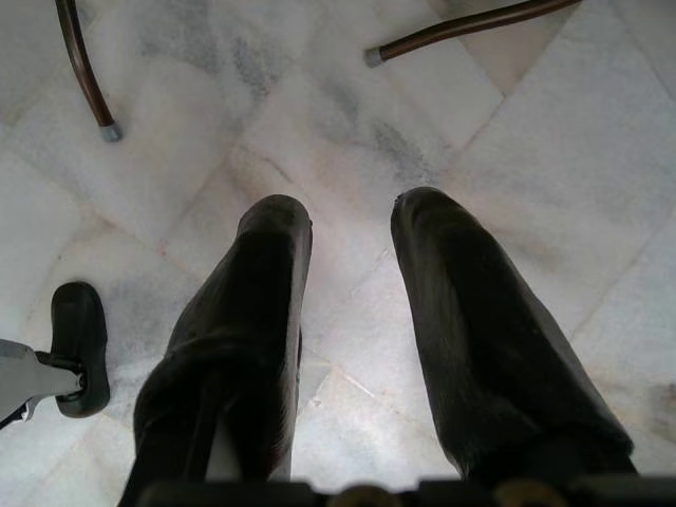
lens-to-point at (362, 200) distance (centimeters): 67.1
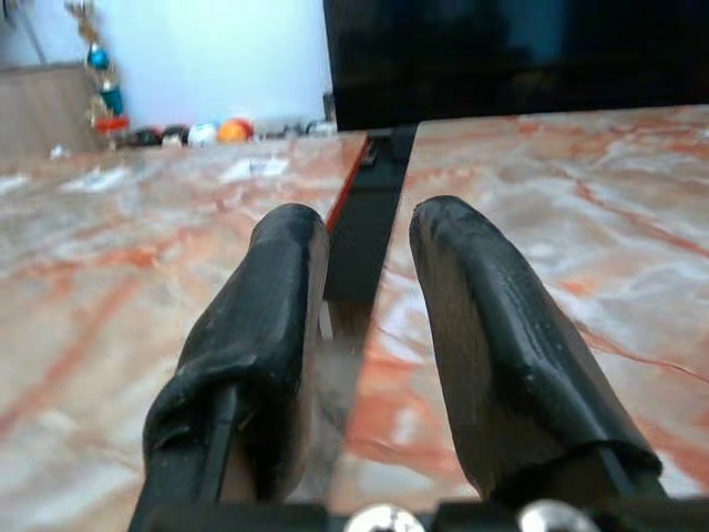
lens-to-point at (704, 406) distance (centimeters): 21.9
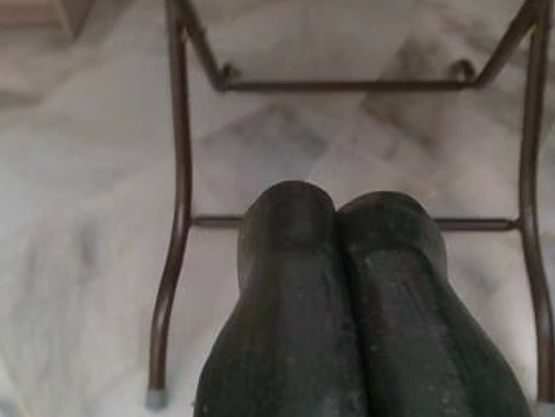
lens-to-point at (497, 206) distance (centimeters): 93.0
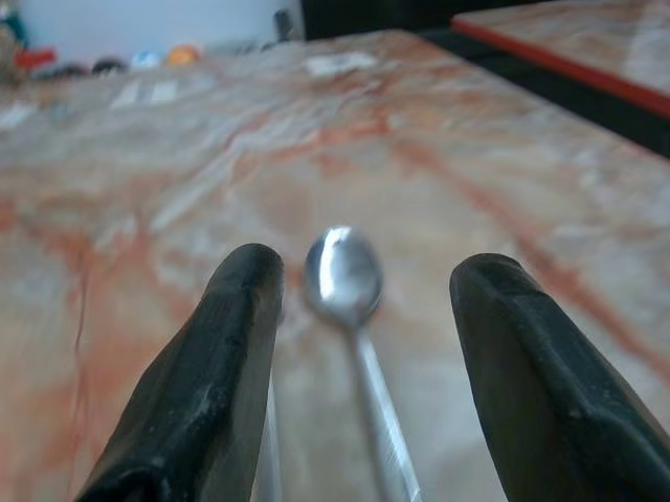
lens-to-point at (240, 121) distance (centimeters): 49.0
